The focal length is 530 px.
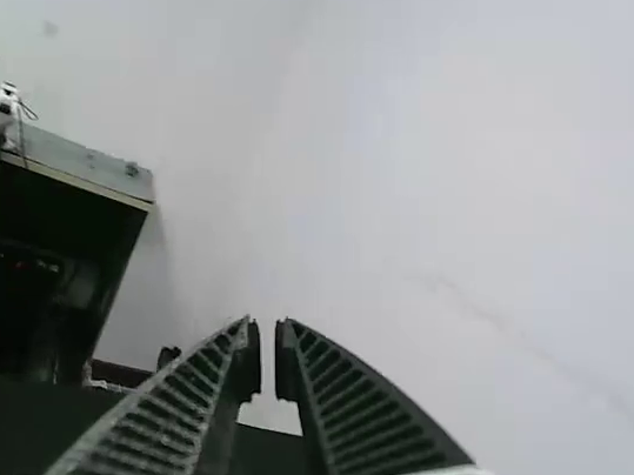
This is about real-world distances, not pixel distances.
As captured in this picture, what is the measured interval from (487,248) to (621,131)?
198mm

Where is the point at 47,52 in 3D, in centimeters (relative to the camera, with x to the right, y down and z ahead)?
(-74.1, -51.0, 146.9)

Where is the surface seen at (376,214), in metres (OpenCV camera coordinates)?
(0.101, -0.039, 0.890)

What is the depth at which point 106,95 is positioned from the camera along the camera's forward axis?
1.512 metres

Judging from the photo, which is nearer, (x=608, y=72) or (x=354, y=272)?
(x=608, y=72)

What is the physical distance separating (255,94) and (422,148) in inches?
31.06

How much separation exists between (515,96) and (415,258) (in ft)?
0.844

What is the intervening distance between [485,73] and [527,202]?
23.0cm

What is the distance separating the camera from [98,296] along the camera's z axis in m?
1.539

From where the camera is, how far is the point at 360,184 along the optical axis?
0.956 metres

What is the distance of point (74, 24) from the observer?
4.774 ft

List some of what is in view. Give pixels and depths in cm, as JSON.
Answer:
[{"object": "pale wall", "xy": [460, 138], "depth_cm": 77.3}]

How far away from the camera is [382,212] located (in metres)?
0.879

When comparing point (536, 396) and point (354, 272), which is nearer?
point (536, 396)

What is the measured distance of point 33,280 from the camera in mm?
1465

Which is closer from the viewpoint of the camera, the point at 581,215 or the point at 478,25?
the point at 581,215

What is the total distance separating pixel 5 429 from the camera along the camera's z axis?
1.373 ft

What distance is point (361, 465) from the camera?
0.086 metres
